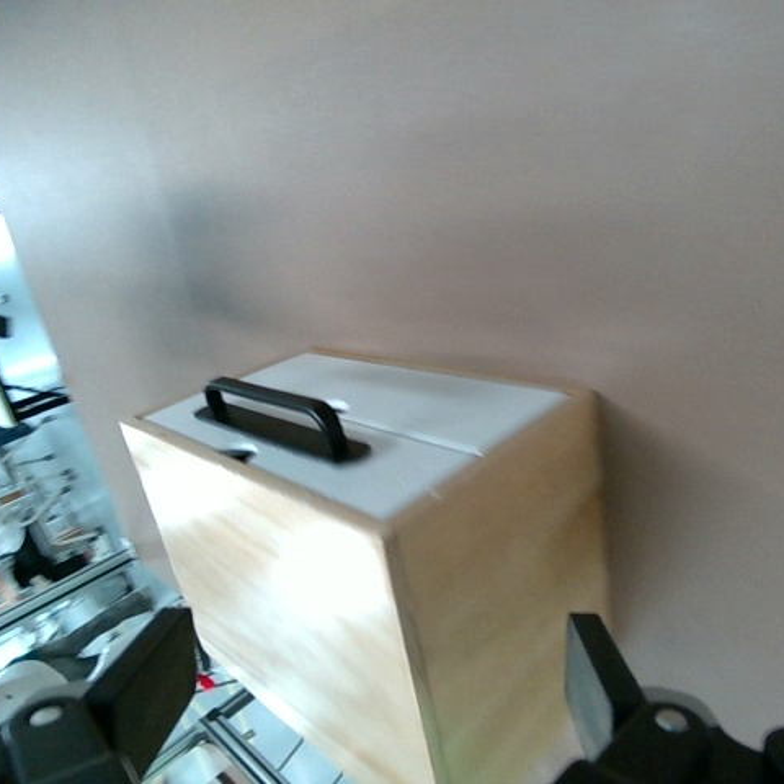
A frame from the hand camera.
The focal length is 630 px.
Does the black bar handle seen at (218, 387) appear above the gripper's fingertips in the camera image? Yes.
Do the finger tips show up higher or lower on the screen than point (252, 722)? Higher.
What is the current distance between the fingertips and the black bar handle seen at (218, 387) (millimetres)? About 362 mm.
